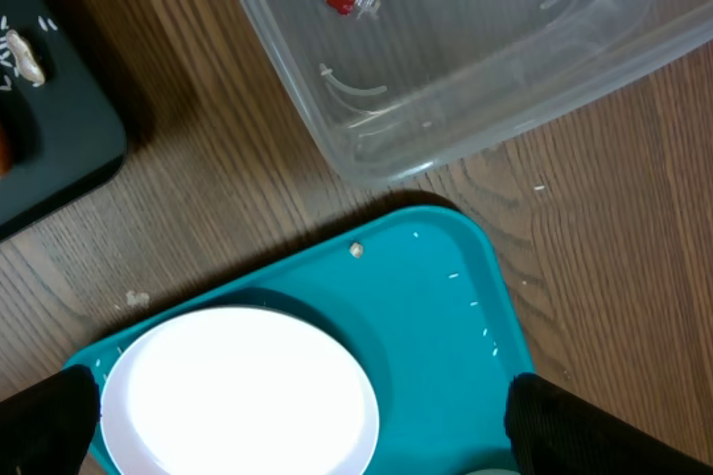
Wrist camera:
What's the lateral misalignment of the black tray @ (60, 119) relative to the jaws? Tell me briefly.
Looks like 0.137 m left.
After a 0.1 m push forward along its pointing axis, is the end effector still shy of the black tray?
yep
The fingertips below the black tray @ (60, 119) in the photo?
Yep.
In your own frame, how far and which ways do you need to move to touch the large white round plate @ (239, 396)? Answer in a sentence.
That's 0.045 m left, 0.159 m down and 0.150 m forward.
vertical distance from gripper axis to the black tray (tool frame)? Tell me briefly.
Just 0.027 m up.
